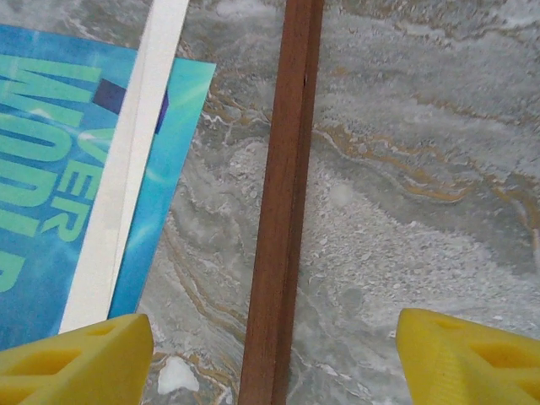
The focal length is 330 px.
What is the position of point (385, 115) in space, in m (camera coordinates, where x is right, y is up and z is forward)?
(0.064, 0.049, 0.184)

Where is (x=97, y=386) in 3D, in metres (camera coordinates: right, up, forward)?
(-0.036, -0.038, 0.067)

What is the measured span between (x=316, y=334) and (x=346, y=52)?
0.523ft

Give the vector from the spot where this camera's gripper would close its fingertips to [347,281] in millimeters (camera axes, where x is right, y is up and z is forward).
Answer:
(38, -4, 74)

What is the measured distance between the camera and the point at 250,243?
0.177 m

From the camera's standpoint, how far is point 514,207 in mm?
166

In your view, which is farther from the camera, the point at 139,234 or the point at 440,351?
the point at 139,234

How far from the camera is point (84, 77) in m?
0.210

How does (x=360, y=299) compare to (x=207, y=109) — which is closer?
(x=360, y=299)

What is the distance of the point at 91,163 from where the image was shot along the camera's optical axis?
19.6 cm

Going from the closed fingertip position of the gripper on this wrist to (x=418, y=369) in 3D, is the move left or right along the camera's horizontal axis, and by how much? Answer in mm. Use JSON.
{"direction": "right", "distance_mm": 36}

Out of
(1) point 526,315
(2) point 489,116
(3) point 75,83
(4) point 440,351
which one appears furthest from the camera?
(3) point 75,83

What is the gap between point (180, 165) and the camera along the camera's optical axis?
19.1 cm

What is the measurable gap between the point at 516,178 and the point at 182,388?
20.2 centimetres

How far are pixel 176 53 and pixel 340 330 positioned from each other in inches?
7.44

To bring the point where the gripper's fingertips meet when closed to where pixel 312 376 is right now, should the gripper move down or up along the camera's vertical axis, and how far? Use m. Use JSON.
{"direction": "down", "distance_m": 0.049}

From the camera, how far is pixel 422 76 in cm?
18.6

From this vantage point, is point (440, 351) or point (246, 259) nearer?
point (440, 351)

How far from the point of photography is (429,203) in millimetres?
171

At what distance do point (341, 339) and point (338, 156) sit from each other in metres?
0.095

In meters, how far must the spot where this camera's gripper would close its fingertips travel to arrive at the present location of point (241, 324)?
0.082

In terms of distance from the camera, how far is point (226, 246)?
0.178 meters

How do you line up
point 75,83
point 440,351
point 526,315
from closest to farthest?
point 440,351 → point 526,315 → point 75,83

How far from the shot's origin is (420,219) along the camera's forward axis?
170 millimetres

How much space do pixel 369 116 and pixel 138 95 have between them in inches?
5.48

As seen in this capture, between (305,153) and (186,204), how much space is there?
0.072 meters

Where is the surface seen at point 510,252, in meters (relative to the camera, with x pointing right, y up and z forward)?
(0.118, -0.025, 0.162)
